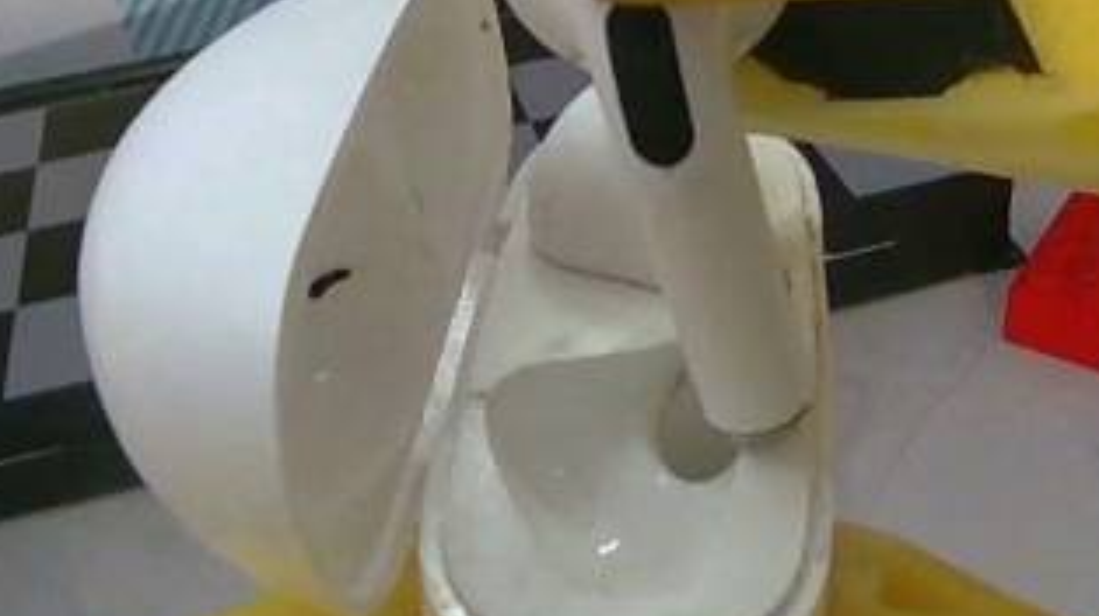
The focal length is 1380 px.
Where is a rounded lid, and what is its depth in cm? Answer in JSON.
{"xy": [292, 208], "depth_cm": 6.1}
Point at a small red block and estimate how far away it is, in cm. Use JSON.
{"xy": [1079, 295], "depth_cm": 39.0}
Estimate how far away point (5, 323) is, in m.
0.38
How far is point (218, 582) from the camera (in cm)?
34.8
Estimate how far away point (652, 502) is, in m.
0.07
